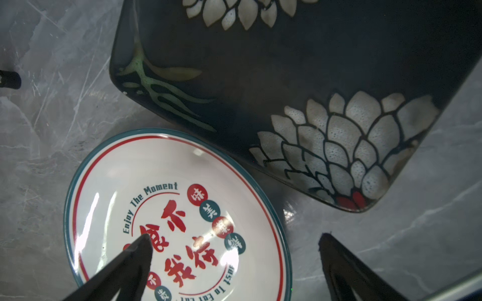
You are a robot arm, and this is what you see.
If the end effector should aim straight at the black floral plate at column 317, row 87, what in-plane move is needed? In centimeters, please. right: 5.3 cm and up: 7.1 cm
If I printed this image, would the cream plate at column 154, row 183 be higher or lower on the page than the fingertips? higher
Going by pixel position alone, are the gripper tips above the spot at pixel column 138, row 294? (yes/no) yes
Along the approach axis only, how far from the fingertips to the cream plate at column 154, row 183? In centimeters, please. 5.9 cm
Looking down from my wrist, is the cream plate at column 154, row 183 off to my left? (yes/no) yes
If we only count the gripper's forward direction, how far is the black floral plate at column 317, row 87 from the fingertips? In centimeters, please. 4.8 cm
